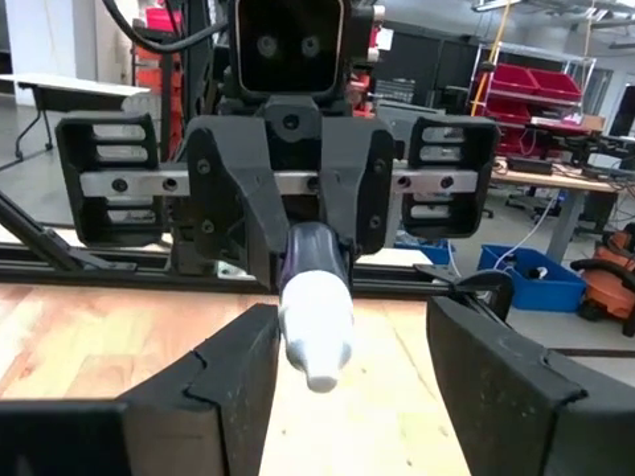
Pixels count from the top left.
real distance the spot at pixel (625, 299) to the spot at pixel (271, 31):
2.794 metres
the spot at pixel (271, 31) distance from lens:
0.189 metres
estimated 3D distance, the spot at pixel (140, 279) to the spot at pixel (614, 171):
3.315 metres
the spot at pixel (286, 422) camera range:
0.354 metres
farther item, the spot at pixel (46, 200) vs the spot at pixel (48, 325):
the spot at pixel (46, 200)
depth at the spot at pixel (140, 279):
0.510 metres
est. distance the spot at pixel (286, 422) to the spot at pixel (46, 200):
3.181 metres
